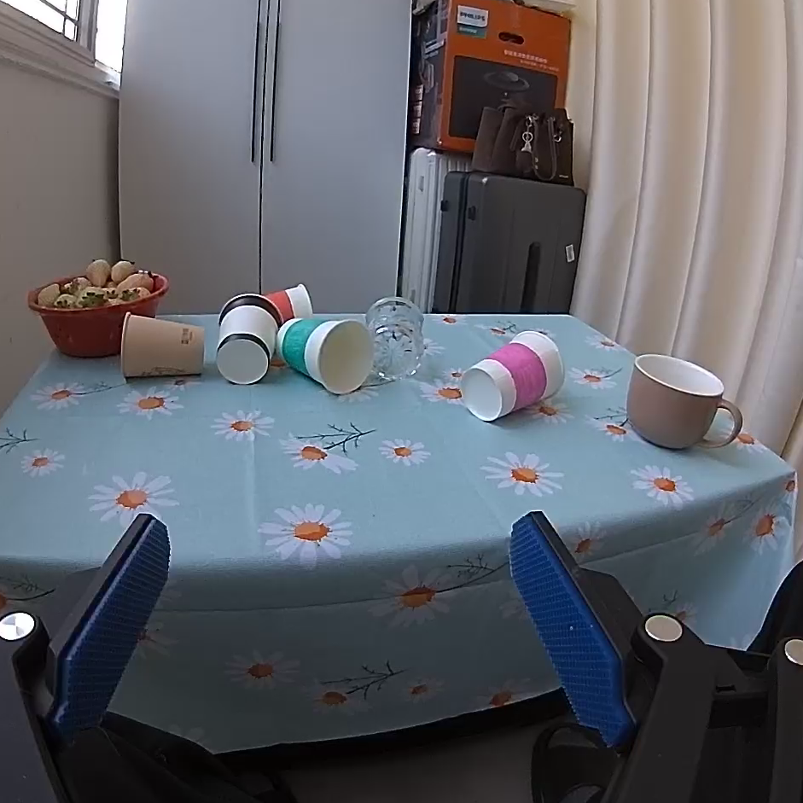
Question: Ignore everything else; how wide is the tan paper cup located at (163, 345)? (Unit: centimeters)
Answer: 5.9 cm

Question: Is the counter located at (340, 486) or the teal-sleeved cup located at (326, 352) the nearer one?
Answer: the counter

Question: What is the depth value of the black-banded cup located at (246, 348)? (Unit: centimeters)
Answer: 51.8 cm

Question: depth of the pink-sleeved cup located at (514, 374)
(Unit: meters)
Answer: 0.469 m

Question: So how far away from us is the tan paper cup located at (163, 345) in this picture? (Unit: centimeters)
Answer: 51.4 cm

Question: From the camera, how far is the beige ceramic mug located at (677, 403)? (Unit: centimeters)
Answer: 41.2 cm

